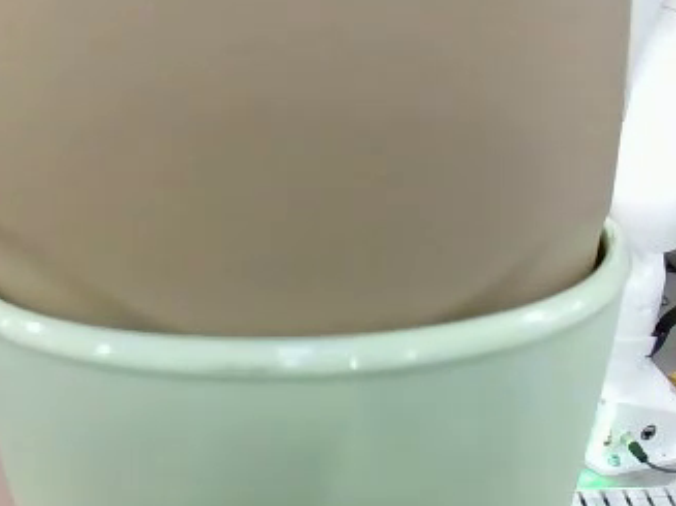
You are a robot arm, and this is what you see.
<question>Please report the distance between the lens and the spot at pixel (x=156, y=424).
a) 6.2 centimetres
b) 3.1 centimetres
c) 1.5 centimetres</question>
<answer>a</answer>
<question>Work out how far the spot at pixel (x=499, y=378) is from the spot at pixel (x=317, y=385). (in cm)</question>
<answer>1.7 centimetres</answer>
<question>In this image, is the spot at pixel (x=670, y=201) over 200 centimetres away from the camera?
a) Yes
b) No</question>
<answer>b</answer>
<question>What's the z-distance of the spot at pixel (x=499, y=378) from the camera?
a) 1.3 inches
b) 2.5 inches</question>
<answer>b</answer>
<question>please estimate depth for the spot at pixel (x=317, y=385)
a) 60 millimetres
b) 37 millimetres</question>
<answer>a</answer>
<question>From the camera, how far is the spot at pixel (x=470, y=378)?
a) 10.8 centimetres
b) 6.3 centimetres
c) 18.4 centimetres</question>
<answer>b</answer>
